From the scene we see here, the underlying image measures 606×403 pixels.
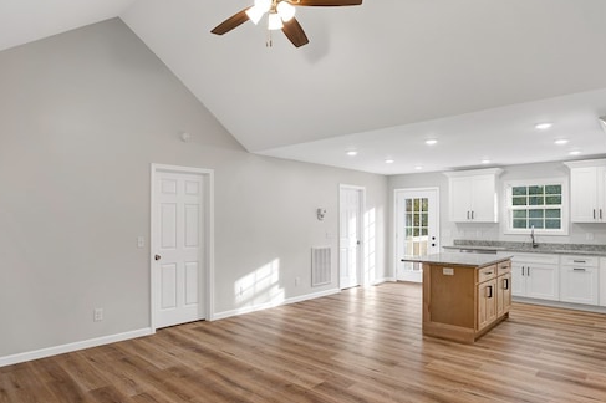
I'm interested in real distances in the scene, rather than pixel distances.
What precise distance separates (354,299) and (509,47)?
471 centimetres

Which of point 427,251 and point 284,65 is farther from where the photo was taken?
point 427,251

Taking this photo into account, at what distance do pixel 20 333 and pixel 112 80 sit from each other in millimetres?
2911

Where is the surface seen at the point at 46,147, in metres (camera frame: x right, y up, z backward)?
(-2.67, 0.56, -3.83)

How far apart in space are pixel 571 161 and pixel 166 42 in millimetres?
6403

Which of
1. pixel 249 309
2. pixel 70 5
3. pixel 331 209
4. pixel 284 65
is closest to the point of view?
pixel 70 5

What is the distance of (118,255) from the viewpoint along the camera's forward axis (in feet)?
14.2

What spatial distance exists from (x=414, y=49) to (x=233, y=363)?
10.9ft

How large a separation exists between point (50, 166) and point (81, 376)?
2.14 metres

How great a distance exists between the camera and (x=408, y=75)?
3.66 metres

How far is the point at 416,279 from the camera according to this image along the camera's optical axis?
857cm

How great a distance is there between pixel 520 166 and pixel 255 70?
5401 mm

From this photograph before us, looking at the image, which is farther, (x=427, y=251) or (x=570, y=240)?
(x=427, y=251)

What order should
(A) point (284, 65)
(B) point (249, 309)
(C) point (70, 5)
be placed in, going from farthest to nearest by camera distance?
(B) point (249, 309) > (A) point (284, 65) > (C) point (70, 5)

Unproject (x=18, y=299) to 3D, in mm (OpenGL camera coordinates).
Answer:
(-2834, -970, -3565)

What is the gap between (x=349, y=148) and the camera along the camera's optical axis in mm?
5665

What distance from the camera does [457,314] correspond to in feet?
14.8

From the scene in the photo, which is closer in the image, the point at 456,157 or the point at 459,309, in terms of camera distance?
the point at 459,309

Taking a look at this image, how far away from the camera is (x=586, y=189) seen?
631cm

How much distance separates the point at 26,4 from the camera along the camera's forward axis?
2.82 m

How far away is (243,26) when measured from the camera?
3813mm

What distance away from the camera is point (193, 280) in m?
5.17

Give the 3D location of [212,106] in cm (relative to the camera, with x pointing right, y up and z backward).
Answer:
(-124, 129, -519)
